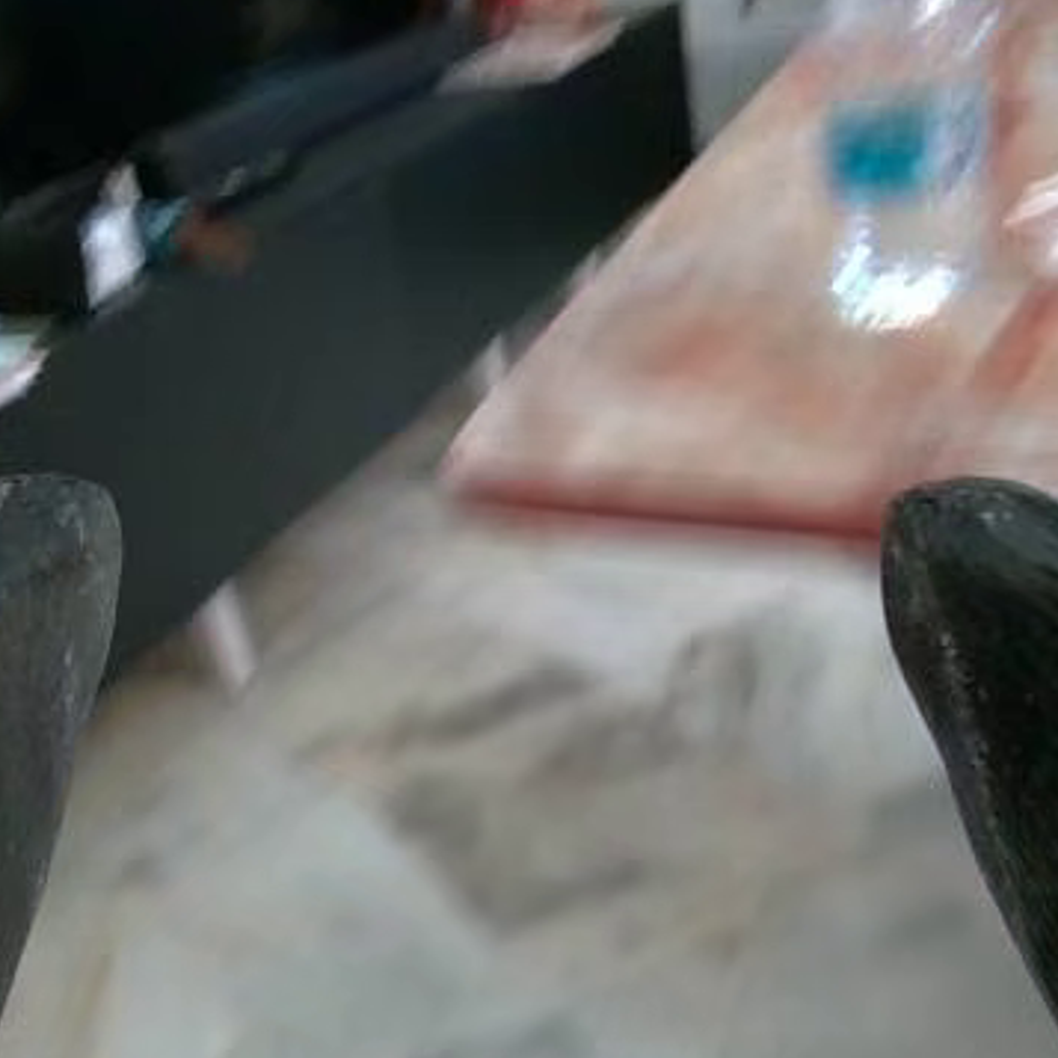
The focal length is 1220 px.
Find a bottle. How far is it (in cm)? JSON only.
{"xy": [911, 16], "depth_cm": 39.3}
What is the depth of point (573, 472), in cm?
39.6
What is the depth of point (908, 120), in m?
0.405
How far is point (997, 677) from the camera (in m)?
0.082
